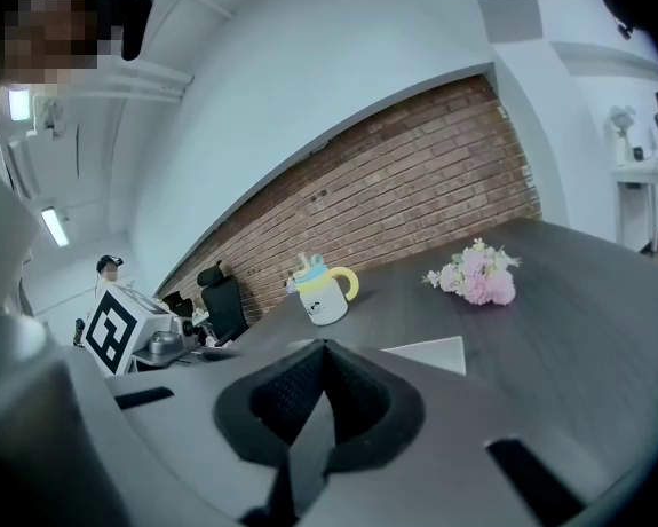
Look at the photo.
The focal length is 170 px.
Q: From this vantage point, how far off is the surface at (285,203) in m?
A: 0.999 metres
Q: Report the depth value at the surface at (472,179). Give it in m.
A: 0.613 metres
Q: Tell me the depth offset from the surface at (369,100) to the surface at (441,170). Give it in m.
A: 0.097 metres
Q: Give me the direct distance from the surface at (369,100) to the surface at (221,325). Give it in m.
A: 1.825 metres
